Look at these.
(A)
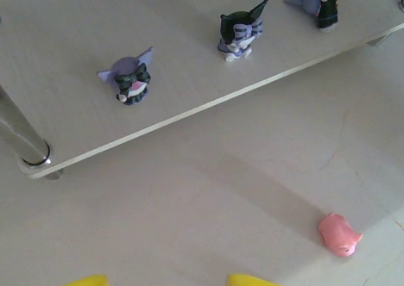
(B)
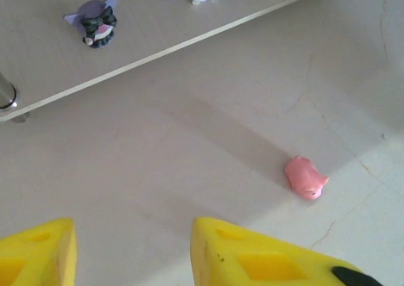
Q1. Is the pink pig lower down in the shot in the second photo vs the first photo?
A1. no

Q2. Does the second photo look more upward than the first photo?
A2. no

